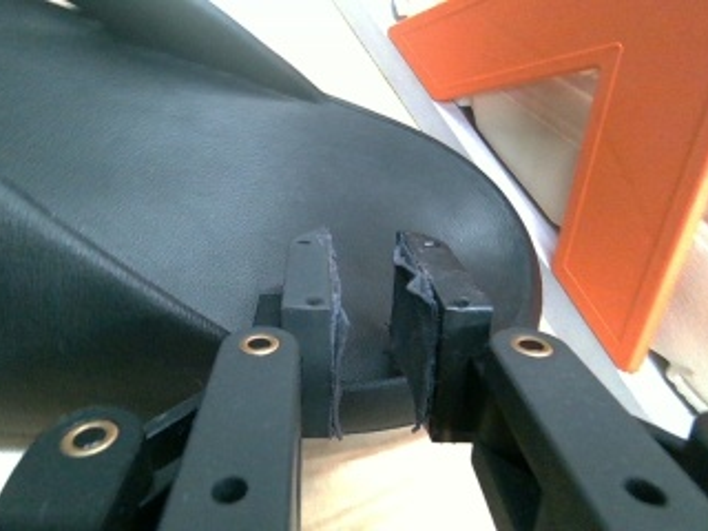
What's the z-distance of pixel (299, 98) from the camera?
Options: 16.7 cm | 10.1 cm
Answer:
16.7 cm
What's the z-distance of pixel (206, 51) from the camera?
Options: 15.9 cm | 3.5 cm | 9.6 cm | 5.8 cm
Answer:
15.9 cm
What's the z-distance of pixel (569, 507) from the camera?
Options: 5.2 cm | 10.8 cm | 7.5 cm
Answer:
5.2 cm
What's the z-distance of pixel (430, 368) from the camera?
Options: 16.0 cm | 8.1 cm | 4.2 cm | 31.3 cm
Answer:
8.1 cm
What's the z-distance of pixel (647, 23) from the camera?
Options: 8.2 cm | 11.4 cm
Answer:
11.4 cm
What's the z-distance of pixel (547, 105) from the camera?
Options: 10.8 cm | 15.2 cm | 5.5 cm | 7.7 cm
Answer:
15.2 cm
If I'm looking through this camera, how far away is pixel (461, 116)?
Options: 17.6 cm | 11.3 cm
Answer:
17.6 cm
